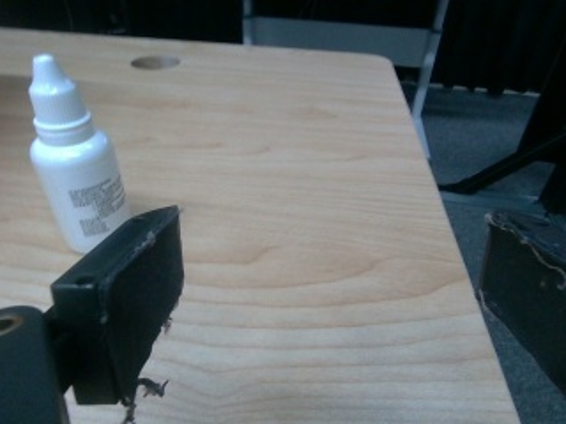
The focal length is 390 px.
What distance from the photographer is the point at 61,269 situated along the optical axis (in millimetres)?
169

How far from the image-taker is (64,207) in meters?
0.163

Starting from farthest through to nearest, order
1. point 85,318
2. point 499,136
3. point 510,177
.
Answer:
point 499,136, point 510,177, point 85,318

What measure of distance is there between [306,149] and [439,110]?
184.5 centimetres

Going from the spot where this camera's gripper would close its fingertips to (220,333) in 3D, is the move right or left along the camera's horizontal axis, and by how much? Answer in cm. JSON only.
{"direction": "left", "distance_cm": 3.6}

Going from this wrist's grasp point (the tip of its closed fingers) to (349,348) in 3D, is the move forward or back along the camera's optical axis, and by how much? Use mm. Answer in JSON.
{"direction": "forward", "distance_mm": 31}

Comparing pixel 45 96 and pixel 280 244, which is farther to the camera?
pixel 280 244

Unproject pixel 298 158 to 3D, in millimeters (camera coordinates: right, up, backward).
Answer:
(10, 35, -253)

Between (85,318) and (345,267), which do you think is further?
(345,267)

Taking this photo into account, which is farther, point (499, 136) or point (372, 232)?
point (499, 136)

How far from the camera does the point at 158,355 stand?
13.8 centimetres

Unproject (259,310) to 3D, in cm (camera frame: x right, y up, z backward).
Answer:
(-1.0, -4.0, -15.6)

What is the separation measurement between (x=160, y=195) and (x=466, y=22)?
5.855 feet

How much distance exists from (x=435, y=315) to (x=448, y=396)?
0.034 metres

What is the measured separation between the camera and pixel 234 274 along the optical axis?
0.560 ft

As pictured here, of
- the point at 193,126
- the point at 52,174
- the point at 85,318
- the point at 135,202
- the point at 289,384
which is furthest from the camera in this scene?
the point at 193,126

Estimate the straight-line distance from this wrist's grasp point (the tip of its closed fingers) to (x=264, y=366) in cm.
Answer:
5.7

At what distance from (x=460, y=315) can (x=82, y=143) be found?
0.168 metres

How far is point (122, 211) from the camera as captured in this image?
0.178 metres

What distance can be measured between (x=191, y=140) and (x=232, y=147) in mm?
30

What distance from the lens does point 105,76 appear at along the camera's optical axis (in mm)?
359

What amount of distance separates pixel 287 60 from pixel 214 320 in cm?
34.2

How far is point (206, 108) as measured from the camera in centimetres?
31.1

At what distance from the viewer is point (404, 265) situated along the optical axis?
17.8 centimetres

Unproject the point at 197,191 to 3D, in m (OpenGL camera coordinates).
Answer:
(-0.048, 0.011, -0.218)

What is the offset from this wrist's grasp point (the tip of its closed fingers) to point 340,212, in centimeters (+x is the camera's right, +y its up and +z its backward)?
(2.0, 0.6, -9.7)

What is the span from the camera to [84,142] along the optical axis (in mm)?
153
